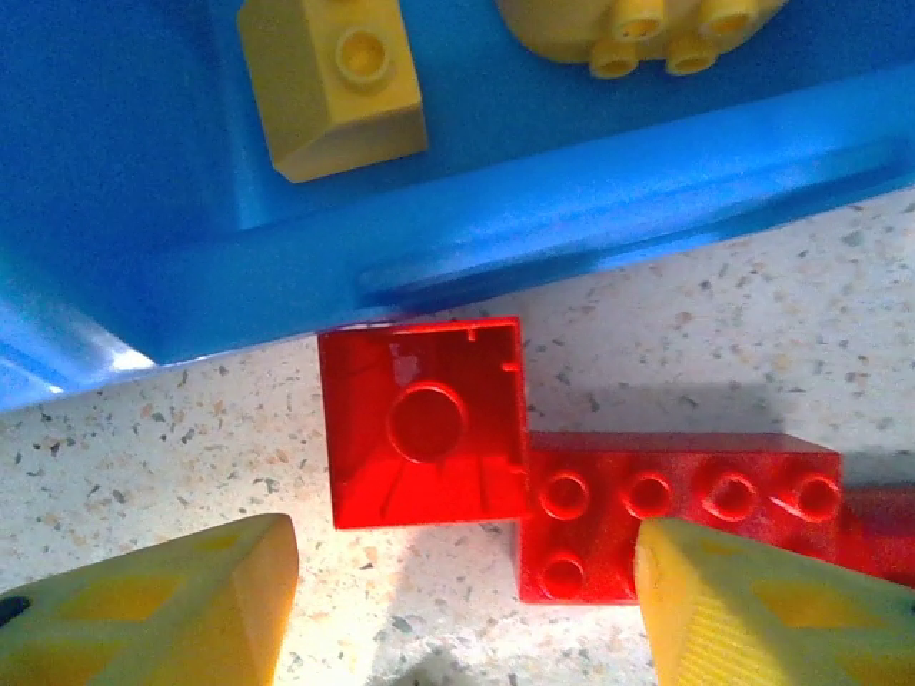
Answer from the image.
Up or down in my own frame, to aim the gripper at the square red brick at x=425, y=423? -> up
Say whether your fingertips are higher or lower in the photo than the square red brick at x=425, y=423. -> lower
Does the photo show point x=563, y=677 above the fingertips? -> no
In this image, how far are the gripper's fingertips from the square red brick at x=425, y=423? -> 2.3cm
